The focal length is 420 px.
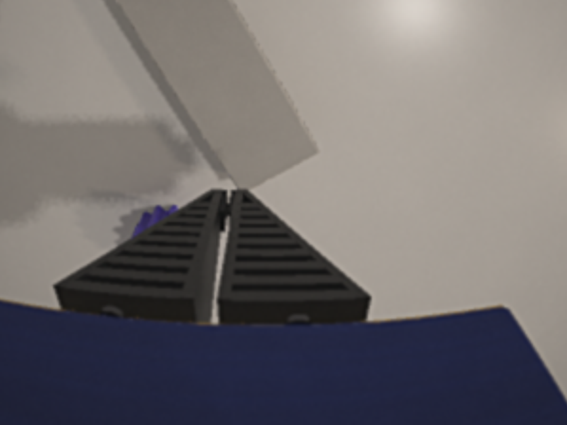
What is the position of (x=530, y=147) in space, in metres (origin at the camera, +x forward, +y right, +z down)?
(0.225, 0.151, -0.033)

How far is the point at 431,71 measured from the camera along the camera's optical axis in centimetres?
19.7

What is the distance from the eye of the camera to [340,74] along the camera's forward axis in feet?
0.64

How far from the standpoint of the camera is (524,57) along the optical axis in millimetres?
197

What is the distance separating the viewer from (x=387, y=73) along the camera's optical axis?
0.20m

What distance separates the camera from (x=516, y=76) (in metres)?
0.20

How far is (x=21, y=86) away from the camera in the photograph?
0.595 ft

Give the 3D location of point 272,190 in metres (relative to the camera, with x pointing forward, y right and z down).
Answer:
(0.222, -0.006, -0.012)

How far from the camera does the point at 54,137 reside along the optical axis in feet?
0.65

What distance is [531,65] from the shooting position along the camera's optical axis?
0.656 ft

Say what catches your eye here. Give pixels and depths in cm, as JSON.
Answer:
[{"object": "block", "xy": [217, 67], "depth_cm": 16.6}]

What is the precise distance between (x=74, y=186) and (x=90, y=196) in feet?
0.03

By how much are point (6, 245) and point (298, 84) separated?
0.674 feet
